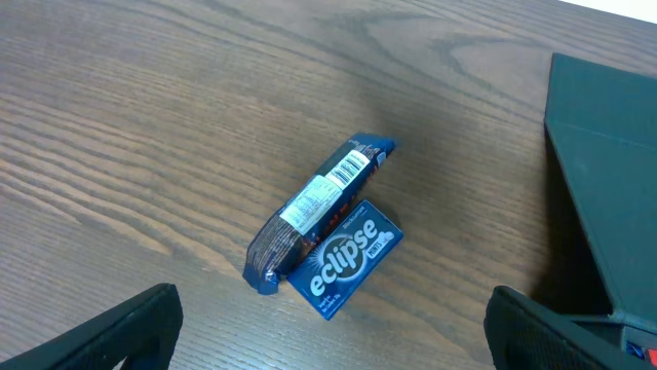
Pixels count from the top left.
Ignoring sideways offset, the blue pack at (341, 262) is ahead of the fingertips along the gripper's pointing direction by 10.3 cm.
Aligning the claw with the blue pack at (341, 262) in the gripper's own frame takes 0.7 cm right and 6.9 cm down.
